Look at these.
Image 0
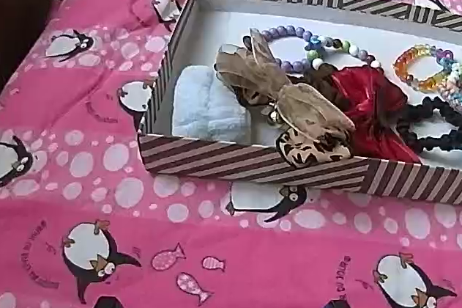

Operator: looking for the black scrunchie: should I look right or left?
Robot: right
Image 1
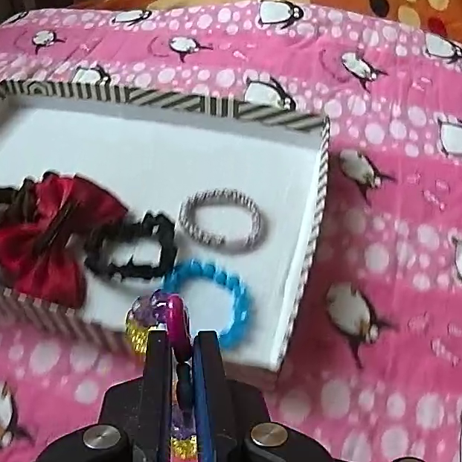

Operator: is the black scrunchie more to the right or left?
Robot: left
